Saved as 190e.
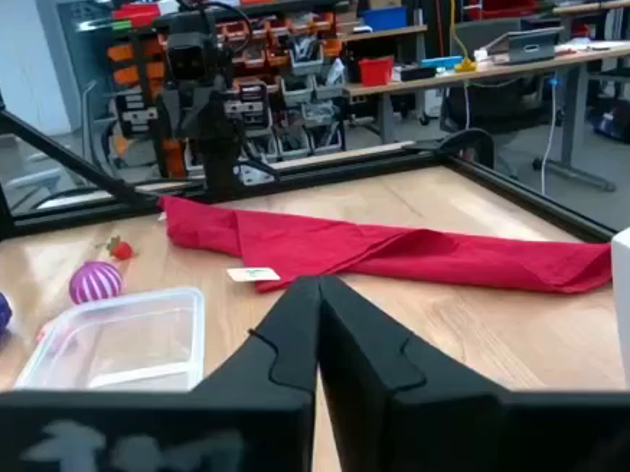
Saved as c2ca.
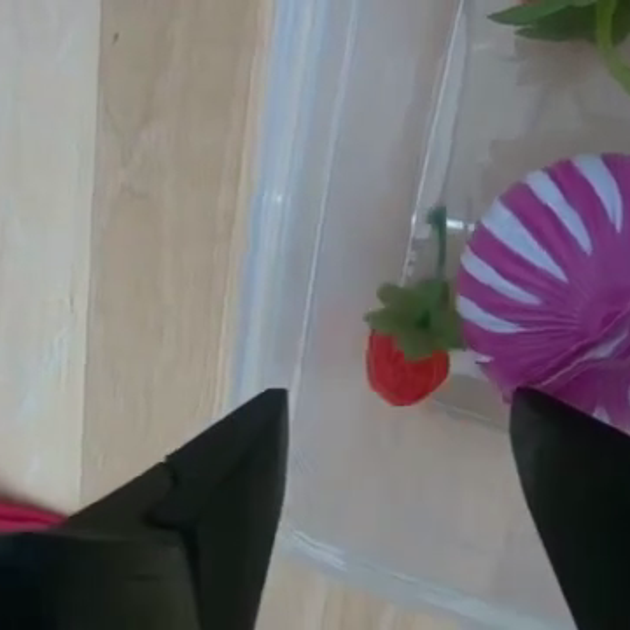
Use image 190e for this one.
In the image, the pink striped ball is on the left.
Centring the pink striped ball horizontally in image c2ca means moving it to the left.
